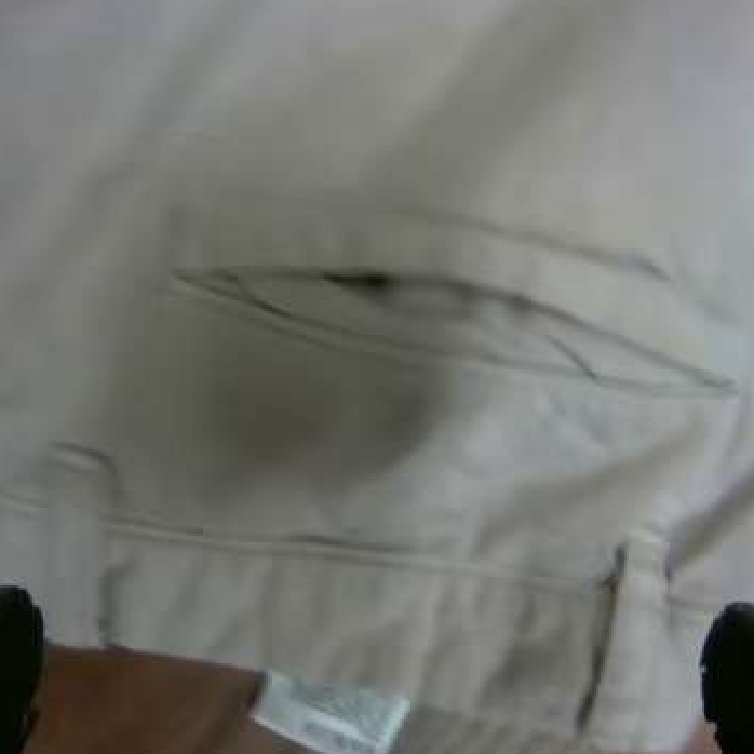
I need to line up with the white label. How far sideways? Round it.
=> Left: 0.01 m.
Let me know the depth of the white label. Round it.
=> Around 0.18 m.
